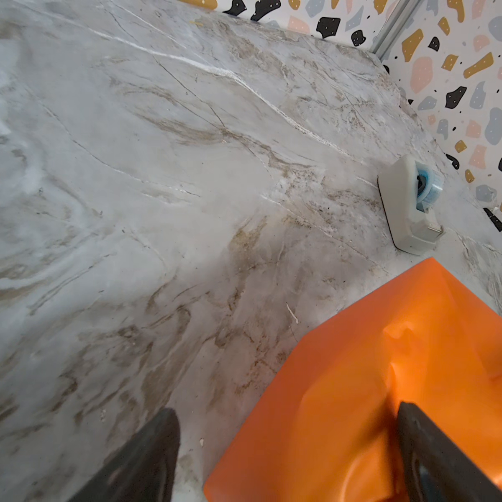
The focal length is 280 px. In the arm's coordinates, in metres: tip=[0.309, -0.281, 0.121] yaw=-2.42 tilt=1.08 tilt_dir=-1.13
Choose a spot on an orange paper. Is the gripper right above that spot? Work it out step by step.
Orange paper: pixel (418, 344)
Going straight down, the gripper lands at: (287, 421)
Error right in the image ≈ 0.049 m
Error up in the image ≈ 0.025 m
Image right, in the arm's axes = (cos(yaw), sin(yaw)) = (cos(-2.42), sin(-2.42)) = (-0.751, -0.661)
Image up, in the arm's axes = (-sin(yaw), cos(yaw)) = (0.661, -0.751)
Move = error right × image right + error up × image up = 0.049 × (-0.751, -0.661) + 0.025 × (0.661, -0.751) = (-0.020, -0.051) m
Goal = tip + move = (0.309, -0.281) + (-0.020, -0.051) = (0.289, -0.332) m
Distance to move = √((-0.020)² + (-0.051)²) = 0.055 m
Lined up (within 0.02 m)? 0.055 ≥ 0.02, so no
